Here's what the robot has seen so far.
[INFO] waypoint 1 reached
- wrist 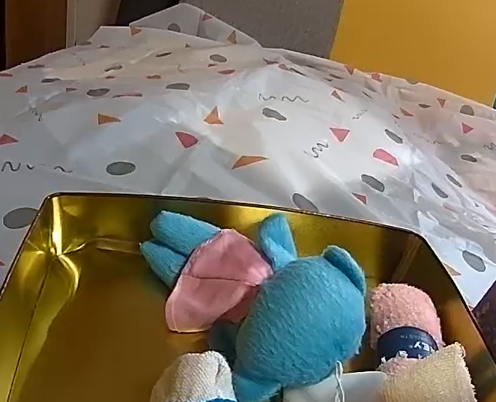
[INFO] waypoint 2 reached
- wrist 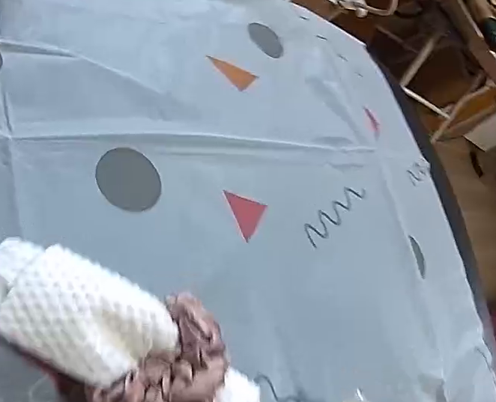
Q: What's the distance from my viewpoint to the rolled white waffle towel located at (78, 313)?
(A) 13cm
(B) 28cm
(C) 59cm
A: A
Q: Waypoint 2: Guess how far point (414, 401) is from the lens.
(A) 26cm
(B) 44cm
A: A
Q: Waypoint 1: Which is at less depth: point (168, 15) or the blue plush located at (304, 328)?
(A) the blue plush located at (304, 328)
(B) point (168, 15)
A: A
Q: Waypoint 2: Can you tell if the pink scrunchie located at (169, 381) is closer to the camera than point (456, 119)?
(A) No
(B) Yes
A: B
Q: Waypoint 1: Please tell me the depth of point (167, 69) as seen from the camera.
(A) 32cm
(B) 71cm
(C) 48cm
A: B
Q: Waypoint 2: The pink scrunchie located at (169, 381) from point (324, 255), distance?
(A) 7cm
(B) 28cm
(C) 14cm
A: C
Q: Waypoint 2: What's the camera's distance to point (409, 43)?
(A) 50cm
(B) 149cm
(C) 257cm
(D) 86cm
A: B
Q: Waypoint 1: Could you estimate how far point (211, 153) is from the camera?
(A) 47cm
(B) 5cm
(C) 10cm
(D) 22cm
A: A
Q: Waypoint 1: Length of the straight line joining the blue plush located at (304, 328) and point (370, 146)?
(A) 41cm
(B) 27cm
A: A
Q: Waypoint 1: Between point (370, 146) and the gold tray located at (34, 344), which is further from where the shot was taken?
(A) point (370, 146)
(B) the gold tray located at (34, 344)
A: A
